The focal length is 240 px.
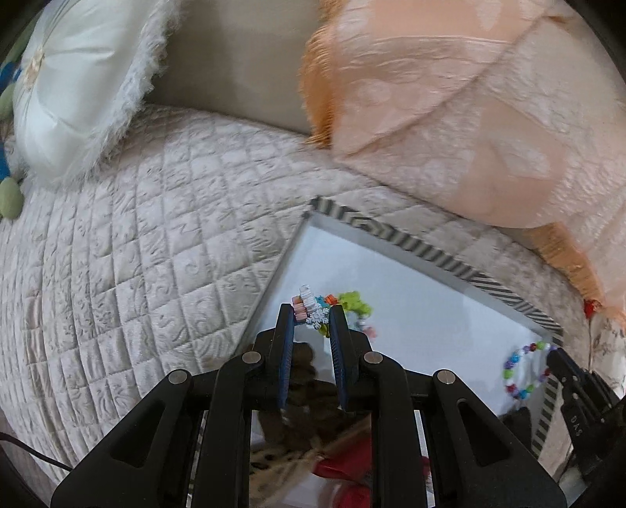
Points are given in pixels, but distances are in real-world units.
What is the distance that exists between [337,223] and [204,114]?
0.260 metres

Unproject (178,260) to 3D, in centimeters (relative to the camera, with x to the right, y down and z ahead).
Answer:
(-10.6, 0.4, 17.5)

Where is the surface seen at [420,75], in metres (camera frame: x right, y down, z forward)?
(0.087, -0.142, 0.135)

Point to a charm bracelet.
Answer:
(332, 300)

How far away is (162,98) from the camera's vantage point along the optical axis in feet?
0.867

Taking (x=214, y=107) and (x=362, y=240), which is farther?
(x=214, y=107)

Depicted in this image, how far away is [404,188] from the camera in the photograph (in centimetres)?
22.8

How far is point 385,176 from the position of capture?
22.9 centimetres

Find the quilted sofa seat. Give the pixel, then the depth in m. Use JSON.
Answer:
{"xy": [137, 242], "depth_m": 0.175}

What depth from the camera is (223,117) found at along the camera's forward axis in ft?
0.907

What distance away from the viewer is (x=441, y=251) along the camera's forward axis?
0.536 ft

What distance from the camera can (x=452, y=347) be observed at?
169 mm

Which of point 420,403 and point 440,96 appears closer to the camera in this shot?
point 420,403

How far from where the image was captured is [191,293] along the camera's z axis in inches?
6.54

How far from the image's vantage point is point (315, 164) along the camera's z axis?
0.237 meters

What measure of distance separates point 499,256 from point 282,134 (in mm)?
301

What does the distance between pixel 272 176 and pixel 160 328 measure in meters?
0.166

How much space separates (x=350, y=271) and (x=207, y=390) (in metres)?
0.141

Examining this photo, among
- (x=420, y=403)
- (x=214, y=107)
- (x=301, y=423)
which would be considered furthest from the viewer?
(x=214, y=107)
